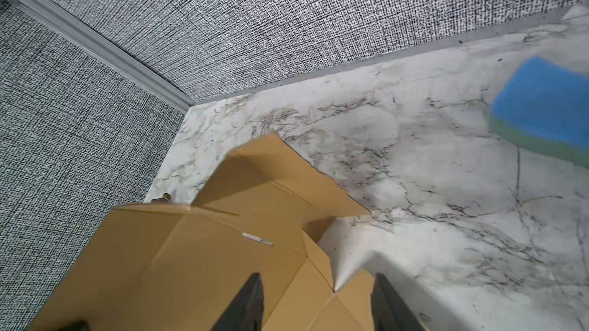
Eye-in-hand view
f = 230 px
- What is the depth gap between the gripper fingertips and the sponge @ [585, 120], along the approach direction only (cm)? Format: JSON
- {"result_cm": 9.4}
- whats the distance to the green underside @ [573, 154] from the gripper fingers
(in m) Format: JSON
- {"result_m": 0.215}
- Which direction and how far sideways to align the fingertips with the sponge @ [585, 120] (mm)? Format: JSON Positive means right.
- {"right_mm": 194}
